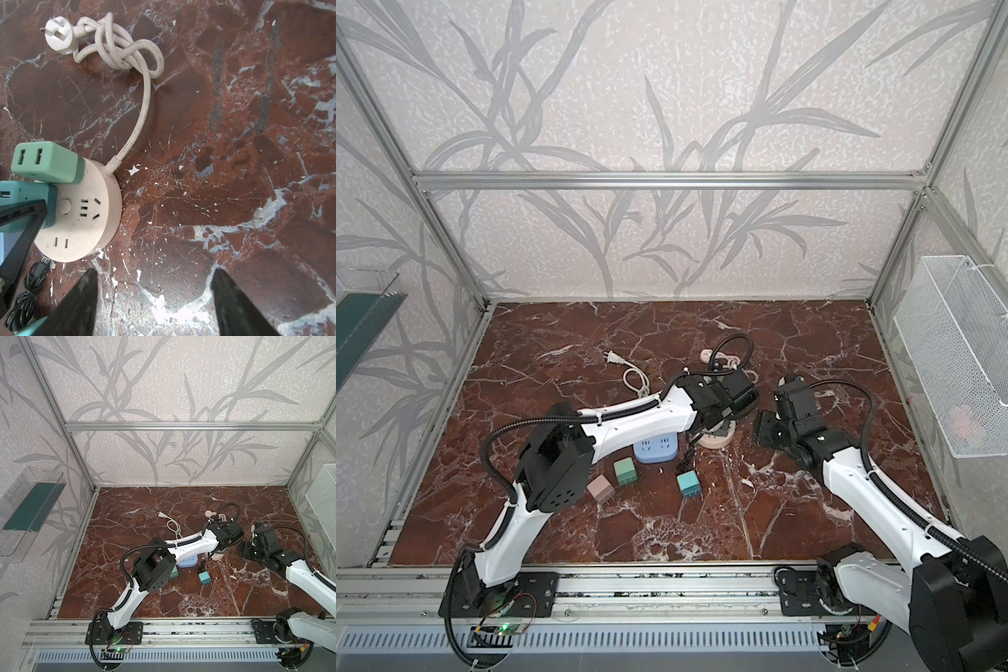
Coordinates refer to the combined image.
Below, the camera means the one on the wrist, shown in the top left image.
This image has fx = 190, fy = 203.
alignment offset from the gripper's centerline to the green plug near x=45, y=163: Left 83mm / up 25mm.
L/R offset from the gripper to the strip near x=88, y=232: Left 59mm.
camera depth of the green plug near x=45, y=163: 149mm.
